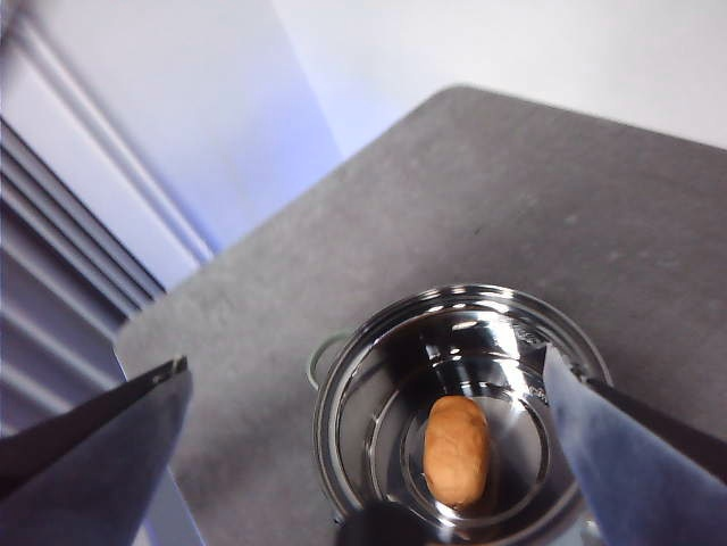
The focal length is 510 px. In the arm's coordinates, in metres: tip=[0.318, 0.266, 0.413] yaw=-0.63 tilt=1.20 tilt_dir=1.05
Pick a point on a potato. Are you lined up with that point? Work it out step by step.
Potato: at (456, 452)
Going straight down, the gripper lands: below the picture
Error right in the picture ≈ -0.006 m
Error up in the picture ≈ 0.120 m
Picture right, in the arm's axes = (cos(yaw), sin(yaw)) = (cos(-0.63), sin(-0.63)) = (0.808, -0.589)
Picture up, in the arm's axes = (-sin(yaw), cos(yaw)) = (0.589, 0.808)
Move = error right × picture right + error up × picture up = -0.006 × (0.808, -0.589) + 0.120 × (0.589, 0.808) = (0.066, 0.100) m
Goal = tip + move = (0.318, 0.266) + (0.066, 0.100) = (0.384, 0.366) m
Distance to move = √(0.066² + 0.100²) = 0.120 m
Lined up (within 0.02 m)? 0.120 ≥ 0.02, so no
